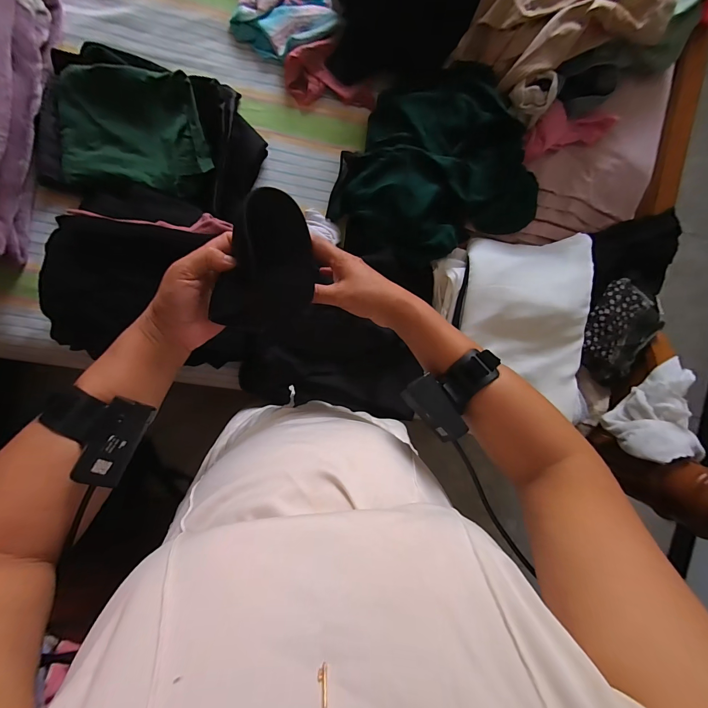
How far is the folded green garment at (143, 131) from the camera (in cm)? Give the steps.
Edge pixels: (59, 136), (205, 136)
Real span ≈ 26.0 cm
Span in pixels = 205 - 59 = 146 px
Focal length ≈ 330 px
Distance from the camera = focal length × real span / span in pixels = 330 × 26.0 / 146 = 58.8 cm
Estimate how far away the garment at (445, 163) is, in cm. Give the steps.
Edge pixels: (329, 195), (537, 195)
Real span ≈ 39.4 cm
Span in pixels = 537 - 329 = 208 px
Distance from the camera = focal length × real span / span in pixels = 330 × 39.4 / 208 = 62.5 cm
